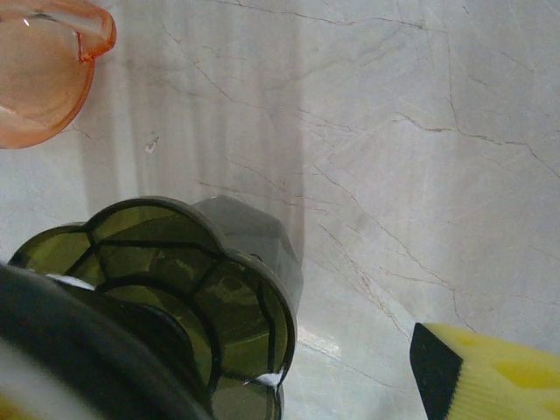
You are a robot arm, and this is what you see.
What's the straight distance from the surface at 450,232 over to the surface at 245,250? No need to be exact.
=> Straight line: 11 cm.
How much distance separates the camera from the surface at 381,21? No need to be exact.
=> The surface at 381,21 sits about 18 cm away.
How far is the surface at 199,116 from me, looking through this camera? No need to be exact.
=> I'd say 19 cm.
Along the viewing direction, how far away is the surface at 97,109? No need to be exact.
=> 20 cm.
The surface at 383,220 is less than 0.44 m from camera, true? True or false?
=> True
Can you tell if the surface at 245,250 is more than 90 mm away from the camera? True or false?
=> True
